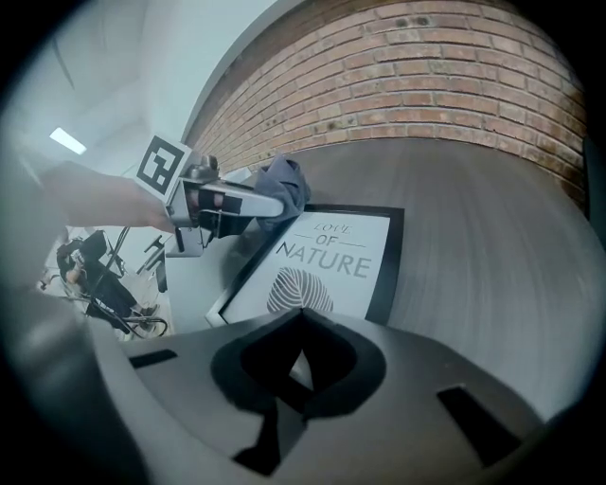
> Can you tell if pixel x=318, y=294 is closer to the camera than pixel x=193, y=274? True or false?
True
> depth of pixel x=391, y=283
Approximately 9.9 cm.
> Find the distance between pixel x=260, y=211 and the camera.
I'd say 17.1 cm.
